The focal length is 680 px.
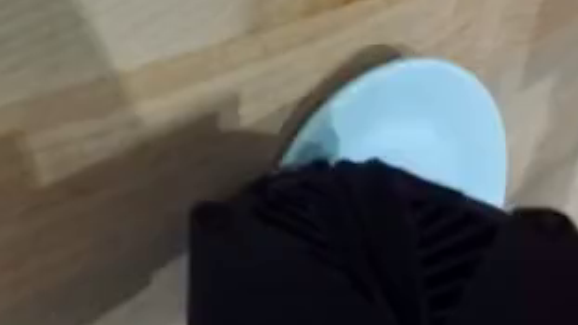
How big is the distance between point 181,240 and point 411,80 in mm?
85

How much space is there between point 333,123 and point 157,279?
0.231 ft

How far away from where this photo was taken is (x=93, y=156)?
0.475ft

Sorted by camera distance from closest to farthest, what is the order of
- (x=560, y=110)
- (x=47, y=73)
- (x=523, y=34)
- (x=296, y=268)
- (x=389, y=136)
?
(x=47, y=73) → (x=296, y=268) → (x=389, y=136) → (x=523, y=34) → (x=560, y=110)

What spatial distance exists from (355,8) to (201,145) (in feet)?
0.222

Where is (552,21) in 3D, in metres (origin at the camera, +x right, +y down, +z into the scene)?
(0.125, -0.069, 0.350)

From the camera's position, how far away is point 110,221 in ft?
0.515

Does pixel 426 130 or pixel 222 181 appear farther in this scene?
pixel 426 130

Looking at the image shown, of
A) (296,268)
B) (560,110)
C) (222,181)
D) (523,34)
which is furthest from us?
(560,110)

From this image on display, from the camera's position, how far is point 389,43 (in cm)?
22.7

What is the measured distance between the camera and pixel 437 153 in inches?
8.90

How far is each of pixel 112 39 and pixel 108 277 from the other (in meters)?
0.062

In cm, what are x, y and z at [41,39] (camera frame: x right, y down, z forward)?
(-4.7, -2.3, 12.2)

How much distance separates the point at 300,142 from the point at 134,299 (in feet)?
0.217

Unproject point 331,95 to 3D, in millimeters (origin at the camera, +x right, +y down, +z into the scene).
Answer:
(12, -20, 205)

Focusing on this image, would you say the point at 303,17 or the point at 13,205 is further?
the point at 303,17

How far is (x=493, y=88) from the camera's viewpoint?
0.322m

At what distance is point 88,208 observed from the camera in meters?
0.150

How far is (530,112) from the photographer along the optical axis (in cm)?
37.7

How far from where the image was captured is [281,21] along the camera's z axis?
0.589 ft

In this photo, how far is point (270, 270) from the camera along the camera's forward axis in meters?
0.150

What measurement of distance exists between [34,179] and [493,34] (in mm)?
220

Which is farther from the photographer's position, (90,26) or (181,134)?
(181,134)
